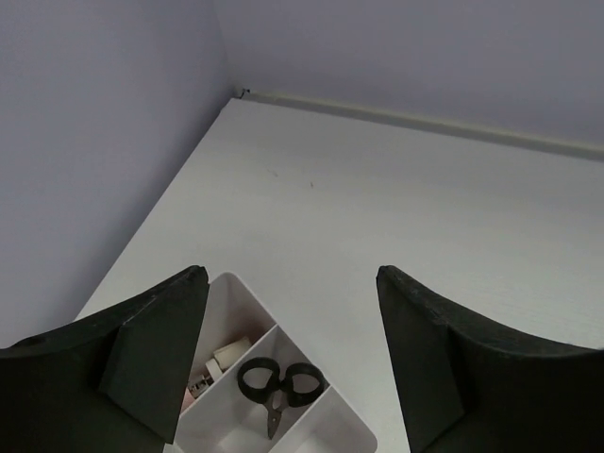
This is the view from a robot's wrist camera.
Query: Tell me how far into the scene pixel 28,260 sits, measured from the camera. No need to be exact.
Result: I'd say 35 cm.
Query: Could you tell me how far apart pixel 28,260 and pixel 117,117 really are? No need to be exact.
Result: Estimated: 17 cm.
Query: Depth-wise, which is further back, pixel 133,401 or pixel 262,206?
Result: Pixel 262,206 is the farther one.
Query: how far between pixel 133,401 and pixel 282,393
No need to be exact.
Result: Roughly 18 cm in a straight line.
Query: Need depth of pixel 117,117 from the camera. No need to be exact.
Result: 40 cm or so.
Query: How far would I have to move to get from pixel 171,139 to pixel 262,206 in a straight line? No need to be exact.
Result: Best guess: 17 cm.
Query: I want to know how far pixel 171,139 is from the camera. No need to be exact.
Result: It's roughly 50 cm from the lens.
